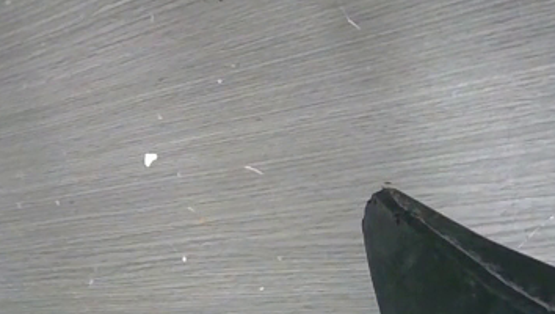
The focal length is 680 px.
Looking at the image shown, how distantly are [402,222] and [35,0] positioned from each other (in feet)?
1.063

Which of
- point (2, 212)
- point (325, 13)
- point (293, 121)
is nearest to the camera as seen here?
point (325, 13)

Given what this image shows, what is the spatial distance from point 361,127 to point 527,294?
0.822 ft

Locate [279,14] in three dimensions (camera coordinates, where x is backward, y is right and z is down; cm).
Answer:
(-33.6, 0.0, -7.0)

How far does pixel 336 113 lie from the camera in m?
0.342

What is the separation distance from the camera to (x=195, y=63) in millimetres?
361

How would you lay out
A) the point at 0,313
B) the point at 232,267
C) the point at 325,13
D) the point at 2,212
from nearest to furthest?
the point at 325,13 → the point at 232,267 → the point at 2,212 → the point at 0,313

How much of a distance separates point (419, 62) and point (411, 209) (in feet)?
0.661

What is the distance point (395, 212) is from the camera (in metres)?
0.134

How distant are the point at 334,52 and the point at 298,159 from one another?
5.9 cm

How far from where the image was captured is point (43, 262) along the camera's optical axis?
45.0cm

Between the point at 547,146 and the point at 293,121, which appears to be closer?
the point at 547,146

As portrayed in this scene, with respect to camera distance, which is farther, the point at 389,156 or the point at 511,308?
the point at 389,156

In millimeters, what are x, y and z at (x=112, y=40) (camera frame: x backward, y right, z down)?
(-376, -94, -67)

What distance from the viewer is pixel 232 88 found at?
14.08 inches

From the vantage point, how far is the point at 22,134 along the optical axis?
0.422m

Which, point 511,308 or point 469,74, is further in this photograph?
point 469,74

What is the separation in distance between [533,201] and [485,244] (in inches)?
8.86

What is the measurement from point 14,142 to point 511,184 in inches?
11.62

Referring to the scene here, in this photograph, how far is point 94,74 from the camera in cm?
38.7

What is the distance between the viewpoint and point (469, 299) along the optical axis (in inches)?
4.04

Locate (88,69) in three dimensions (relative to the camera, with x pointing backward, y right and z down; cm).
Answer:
(-38.7, -11.1, -5.1)

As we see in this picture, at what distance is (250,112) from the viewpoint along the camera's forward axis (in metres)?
0.359
